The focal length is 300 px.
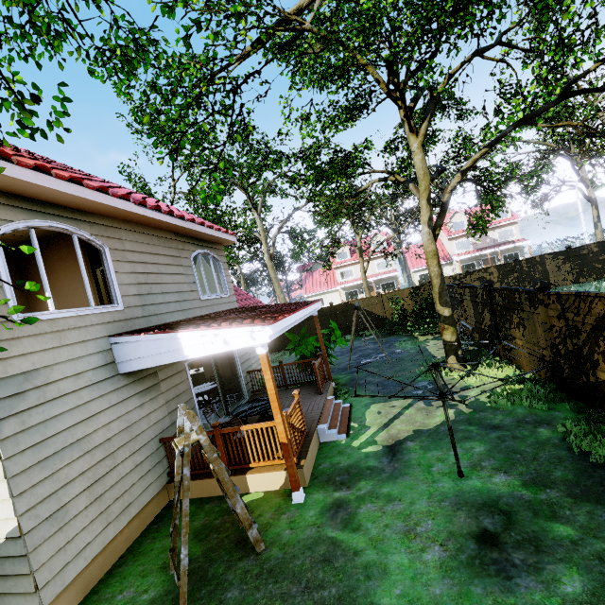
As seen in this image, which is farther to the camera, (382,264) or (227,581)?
(382,264)

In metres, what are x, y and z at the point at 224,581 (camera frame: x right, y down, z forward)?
(-1.05, 3.77, 4.08)

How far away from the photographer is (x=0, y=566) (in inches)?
156

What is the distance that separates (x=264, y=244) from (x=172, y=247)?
111 ft

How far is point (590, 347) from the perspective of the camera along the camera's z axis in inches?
219

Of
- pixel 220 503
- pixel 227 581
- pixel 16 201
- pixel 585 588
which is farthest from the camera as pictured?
pixel 220 503

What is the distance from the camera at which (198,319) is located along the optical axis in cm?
781

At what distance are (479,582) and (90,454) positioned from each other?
5653mm

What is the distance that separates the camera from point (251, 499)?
5676mm

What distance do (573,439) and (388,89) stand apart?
1054 cm

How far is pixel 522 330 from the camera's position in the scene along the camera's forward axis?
8.02 meters

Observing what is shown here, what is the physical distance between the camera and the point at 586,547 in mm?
3406

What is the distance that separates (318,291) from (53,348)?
1539 inches

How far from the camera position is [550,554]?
3.43 m

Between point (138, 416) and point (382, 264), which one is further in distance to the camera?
point (382, 264)

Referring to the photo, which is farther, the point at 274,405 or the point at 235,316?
the point at 235,316

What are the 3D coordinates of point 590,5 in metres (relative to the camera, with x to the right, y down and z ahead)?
(9.48, -9.79, 9.96)

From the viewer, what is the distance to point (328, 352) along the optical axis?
1198cm

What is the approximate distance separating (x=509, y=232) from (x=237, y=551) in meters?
44.2

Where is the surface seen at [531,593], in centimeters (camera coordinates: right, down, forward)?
(235, 297, 310)

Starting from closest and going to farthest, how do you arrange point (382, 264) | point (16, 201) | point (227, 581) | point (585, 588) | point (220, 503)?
point (585, 588) < point (227, 581) < point (16, 201) < point (220, 503) < point (382, 264)

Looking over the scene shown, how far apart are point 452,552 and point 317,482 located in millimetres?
2554

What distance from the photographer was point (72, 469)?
15.1 feet
